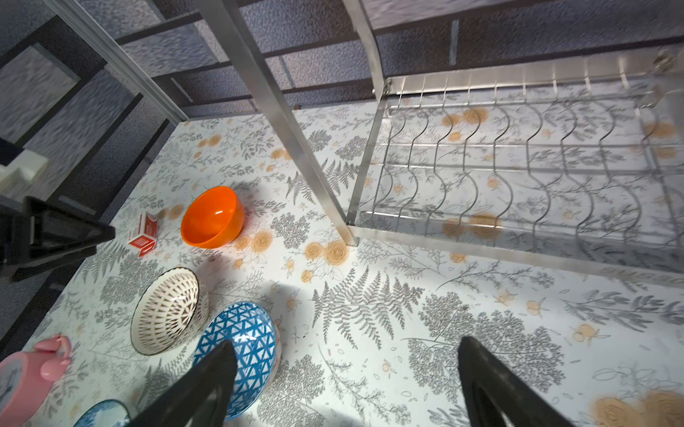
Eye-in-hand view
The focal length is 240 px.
* **camera depth of the round blue triangle-patterned bowl at x=243, y=323:** 0.338 meters
* **end effector approach offset of the orange bowl at x=212, y=223:** 0.342 meters
* **the round blue triangle-patterned bowl at x=243, y=323 left-right offset relative to the gripper:** left by 0.146 meters
* **the dish rack at x=521, y=162 side relative to gripper (left/right):** right
* **the orange bowl at x=212, y=223 horizontal side vs hand:** left
